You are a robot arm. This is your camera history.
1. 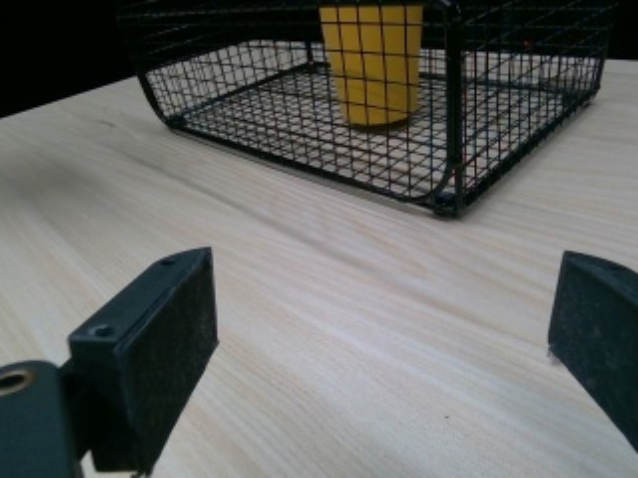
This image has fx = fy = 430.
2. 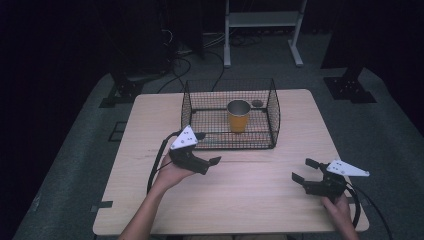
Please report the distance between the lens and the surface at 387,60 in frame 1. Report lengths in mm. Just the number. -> 306
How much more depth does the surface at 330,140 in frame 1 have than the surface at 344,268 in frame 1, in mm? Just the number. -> 97
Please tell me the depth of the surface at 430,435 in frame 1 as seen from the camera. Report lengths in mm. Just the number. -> 135
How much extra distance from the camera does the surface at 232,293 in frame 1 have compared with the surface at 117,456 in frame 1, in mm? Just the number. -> 143
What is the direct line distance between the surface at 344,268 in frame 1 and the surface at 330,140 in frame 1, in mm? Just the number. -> 128
